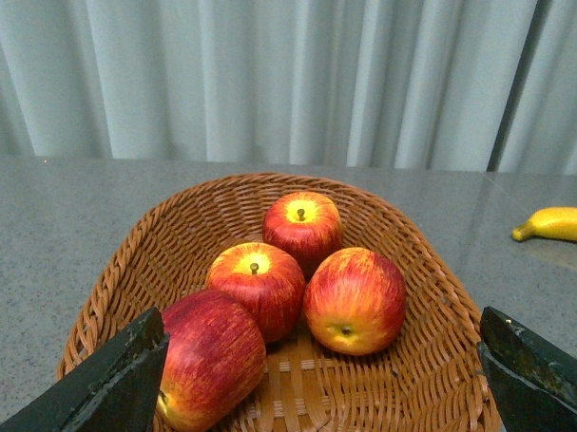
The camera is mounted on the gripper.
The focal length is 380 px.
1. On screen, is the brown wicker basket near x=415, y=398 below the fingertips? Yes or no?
yes
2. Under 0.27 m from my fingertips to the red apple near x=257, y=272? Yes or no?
yes
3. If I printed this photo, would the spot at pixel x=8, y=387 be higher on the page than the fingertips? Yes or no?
no
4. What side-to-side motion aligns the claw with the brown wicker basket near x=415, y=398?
right 7.2 cm
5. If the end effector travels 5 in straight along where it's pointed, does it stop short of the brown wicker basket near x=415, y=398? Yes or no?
no
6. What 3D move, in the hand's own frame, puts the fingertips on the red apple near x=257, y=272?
left 2.5 cm, down 7.9 cm, forward 12.8 cm
